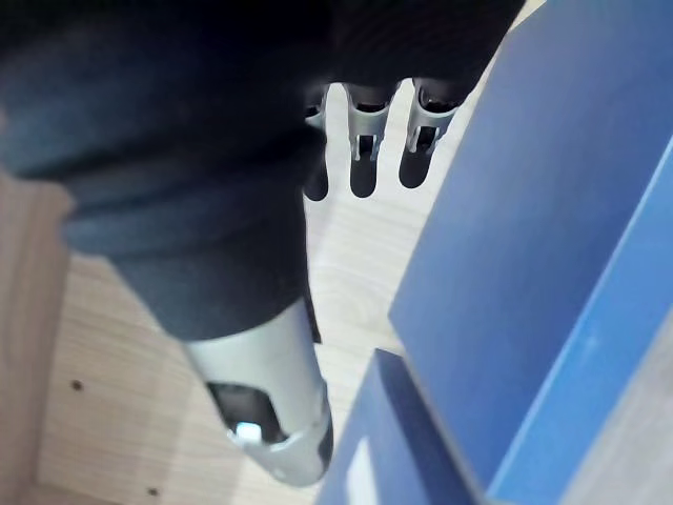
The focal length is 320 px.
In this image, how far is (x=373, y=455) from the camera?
28.3cm

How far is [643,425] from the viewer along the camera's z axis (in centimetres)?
18.7

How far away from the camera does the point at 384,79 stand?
6.8cm

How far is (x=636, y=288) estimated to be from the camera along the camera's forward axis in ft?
0.404

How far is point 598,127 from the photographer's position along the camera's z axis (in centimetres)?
14.8

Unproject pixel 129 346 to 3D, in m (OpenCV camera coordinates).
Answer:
(-0.222, 0.093, 0.361)

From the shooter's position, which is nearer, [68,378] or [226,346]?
[226,346]

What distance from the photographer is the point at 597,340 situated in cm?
12.7

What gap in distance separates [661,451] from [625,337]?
0.130 m

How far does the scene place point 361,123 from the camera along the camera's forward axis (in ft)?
0.442

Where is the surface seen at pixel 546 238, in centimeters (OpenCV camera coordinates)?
(11.0, -1.3, 16.0)

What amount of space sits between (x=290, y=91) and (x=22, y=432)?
0.484 m

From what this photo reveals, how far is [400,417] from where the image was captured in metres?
0.266

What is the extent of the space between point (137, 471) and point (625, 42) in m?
0.572

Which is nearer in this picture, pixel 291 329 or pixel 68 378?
pixel 291 329

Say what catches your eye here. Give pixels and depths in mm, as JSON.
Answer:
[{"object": "blue folder", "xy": [546, 233], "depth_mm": 161}]

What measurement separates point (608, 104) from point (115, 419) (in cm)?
51.4

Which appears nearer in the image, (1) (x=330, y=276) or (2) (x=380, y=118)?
(2) (x=380, y=118)
